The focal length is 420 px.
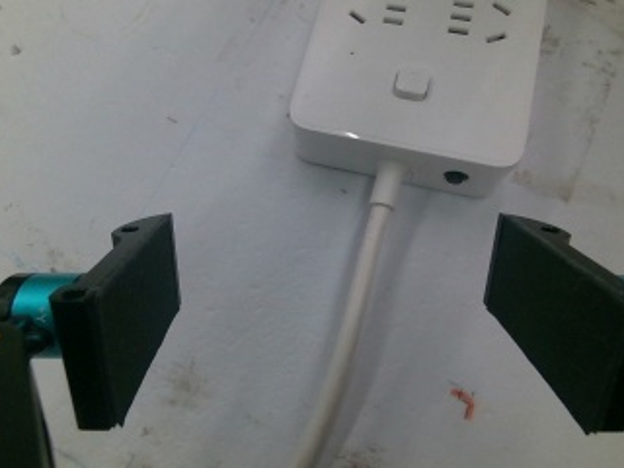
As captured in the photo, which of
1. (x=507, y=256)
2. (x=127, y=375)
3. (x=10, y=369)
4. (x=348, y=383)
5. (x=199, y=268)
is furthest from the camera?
(x=199, y=268)

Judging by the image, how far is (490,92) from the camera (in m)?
0.16

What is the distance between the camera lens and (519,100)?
0.15 metres

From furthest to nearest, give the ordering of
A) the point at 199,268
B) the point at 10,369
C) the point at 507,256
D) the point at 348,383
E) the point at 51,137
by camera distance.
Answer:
the point at 51,137
the point at 199,268
the point at 348,383
the point at 507,256
the point at 10,369

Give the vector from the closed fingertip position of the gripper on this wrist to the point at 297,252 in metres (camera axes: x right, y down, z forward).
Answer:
(-0.011, 0.000, 0.062)

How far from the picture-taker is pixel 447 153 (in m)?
0.15

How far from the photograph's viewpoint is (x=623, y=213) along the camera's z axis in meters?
0.17

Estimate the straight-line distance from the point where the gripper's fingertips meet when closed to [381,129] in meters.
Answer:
0.07

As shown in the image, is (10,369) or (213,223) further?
(213,223)

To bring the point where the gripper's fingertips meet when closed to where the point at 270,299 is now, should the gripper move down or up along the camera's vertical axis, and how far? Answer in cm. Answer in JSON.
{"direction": "down", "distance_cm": 1.9}

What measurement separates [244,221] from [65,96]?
0.12 meters

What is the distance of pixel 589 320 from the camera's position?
3.04 inches

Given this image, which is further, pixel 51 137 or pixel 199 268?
pixel 51 137

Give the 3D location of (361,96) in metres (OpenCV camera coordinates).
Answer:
(0.018, -0.052, 0.159)

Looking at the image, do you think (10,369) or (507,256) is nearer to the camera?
(10,369)

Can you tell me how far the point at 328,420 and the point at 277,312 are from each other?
0.04 meters

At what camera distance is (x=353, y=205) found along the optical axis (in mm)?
180

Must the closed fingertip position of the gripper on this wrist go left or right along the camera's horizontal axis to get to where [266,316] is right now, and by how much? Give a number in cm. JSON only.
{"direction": "left", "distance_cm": 2.3}

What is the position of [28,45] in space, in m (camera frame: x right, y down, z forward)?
(-0.150, -0.099, 0.215)

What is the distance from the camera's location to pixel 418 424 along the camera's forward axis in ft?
0.51

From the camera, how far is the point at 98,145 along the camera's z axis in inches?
7.72

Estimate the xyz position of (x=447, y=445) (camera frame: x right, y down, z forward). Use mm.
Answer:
(49, 76, 154)

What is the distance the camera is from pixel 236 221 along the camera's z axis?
0.18 metres

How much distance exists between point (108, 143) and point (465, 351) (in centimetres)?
18.1

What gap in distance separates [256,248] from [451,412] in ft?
0.32

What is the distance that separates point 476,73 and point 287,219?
0.09 m

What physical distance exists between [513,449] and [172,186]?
170mm
